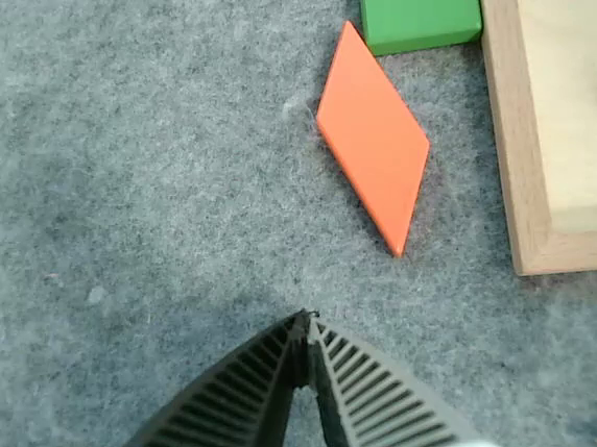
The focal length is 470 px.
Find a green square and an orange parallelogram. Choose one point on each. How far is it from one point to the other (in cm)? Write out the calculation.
Green square: at (421, 21), depth ≈ 14.2 cm
Orange parallelogram: at (374, 134), depth ≈ 13.6 cm
Offset across the image ≈ 3.8 cm
Depth offset = 14.2 - 13.6 = 0.6 cm
Straight-line distance = √(offset across the image² + depth offset²) = √(3.8² + 0.6²) = 3.8 cm
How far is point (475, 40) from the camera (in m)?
0.144
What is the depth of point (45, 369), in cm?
15.1
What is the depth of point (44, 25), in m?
0.174
